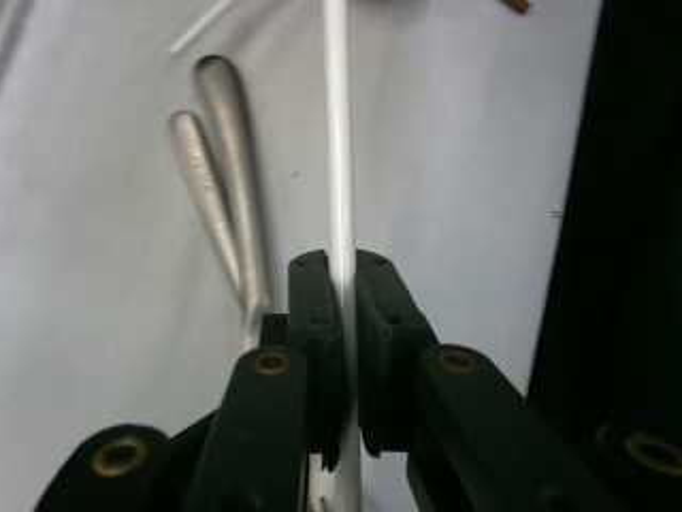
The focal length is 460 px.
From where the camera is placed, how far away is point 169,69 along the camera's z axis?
0.190 meters

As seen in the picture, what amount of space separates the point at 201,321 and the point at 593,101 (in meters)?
0.223

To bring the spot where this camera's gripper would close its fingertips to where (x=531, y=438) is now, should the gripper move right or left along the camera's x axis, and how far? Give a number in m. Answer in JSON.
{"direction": "right", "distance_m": 0.024}

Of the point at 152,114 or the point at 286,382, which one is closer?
the point at 286,382

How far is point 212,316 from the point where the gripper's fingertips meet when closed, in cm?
7.8

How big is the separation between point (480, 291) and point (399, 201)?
1.81 inches

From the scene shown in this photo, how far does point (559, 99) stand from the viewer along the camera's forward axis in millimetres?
196

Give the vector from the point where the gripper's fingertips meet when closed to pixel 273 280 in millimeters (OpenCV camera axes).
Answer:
(-25, 2, 63)

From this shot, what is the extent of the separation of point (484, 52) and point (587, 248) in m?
0.099

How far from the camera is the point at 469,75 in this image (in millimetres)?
196

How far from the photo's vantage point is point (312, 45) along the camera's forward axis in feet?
0.639

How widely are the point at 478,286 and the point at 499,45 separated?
0.102 metres

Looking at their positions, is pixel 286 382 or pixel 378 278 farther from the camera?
pixel 378 278

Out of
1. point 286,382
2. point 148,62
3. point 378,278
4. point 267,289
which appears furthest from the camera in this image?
point 148,62

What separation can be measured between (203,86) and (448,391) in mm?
165

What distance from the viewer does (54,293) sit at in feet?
0.562

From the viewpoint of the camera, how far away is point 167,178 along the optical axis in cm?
18.2

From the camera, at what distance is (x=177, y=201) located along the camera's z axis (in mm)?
180

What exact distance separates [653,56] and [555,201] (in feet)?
0.453

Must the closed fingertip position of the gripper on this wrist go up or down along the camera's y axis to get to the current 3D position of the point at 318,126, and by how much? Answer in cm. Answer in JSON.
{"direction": "up", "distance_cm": 6.0}

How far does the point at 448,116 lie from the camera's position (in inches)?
7.56

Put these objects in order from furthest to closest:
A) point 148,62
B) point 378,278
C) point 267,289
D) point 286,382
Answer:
point 148,62
point 267,289
point 378,278
point 286,382

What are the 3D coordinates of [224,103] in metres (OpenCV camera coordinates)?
(-0.047, -0.062, 0.183)

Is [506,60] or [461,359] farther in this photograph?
[506,60]

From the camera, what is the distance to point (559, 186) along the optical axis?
18.9 centimetres

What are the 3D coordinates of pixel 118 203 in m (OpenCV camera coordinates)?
(-0.090, -0.021, 0.179)

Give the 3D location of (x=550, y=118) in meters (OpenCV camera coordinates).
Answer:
(0.084, -0.055, 0.194)
